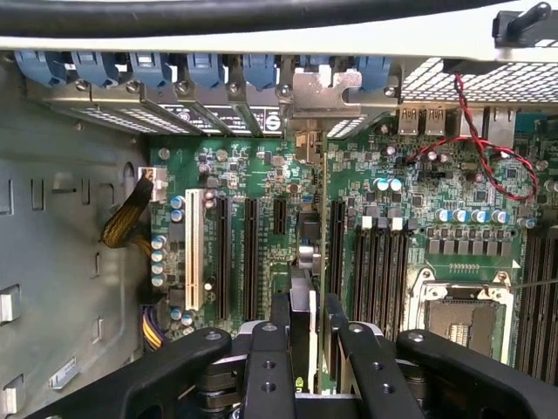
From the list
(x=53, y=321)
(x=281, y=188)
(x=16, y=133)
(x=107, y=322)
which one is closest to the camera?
(x=16, y=133)

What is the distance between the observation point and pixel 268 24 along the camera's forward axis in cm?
9.1

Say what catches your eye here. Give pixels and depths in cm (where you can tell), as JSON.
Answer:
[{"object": "red-black wire", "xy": [488, 161]}, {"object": "processor socket", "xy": [462, 319], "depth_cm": 25.1}, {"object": "gpu", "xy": [320, 219]}]

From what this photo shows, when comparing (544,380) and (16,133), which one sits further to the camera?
(544,380)

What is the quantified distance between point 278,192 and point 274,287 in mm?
70

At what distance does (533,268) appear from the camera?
24.6cm

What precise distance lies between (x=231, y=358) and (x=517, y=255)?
0.239m

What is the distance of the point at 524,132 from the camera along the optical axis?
0.781 ft

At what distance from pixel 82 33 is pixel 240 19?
0.143 ft

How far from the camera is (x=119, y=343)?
0.739 feet

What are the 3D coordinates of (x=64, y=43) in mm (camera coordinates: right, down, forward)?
(-59, -47, 94)

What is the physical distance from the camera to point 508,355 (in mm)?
254

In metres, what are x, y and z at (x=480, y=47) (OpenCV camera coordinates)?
(0.055, -0.045, 0.092)

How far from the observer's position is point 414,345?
3.99 inches

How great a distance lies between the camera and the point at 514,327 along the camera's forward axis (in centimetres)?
25.3

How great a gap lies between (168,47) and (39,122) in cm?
8.9

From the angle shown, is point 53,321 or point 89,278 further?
point 89,278

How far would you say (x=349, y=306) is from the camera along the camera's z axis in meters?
0.253
